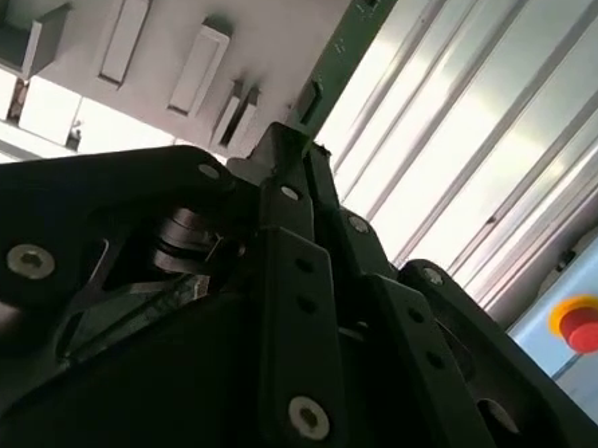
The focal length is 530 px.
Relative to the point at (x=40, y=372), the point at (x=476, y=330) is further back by 4.3 cm.
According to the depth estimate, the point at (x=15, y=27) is 28.4 cm from the camera.
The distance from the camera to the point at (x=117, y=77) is 29.6 cm.
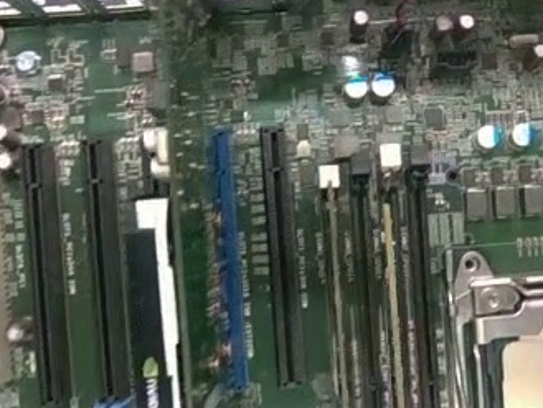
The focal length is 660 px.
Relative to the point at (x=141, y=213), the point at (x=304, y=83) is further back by 6.0 cm.
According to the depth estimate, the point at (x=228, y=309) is 22.4 cm from the camera.
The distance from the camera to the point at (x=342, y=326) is 23.1 cm.
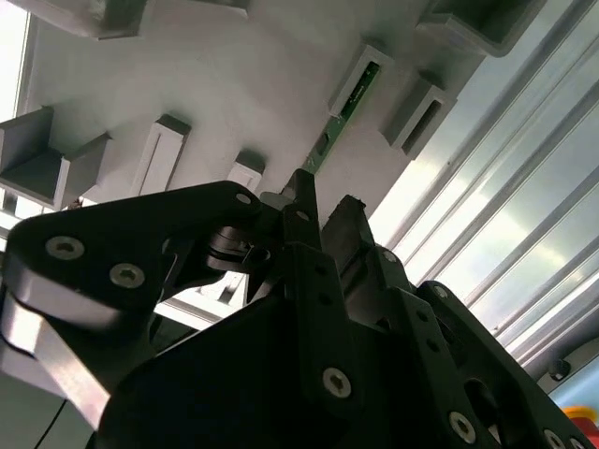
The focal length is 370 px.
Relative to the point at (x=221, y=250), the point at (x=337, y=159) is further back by 10.8 cm.
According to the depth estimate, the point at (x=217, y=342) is 6.9 cm from the camera.
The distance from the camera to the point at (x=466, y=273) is 26.1 cm.
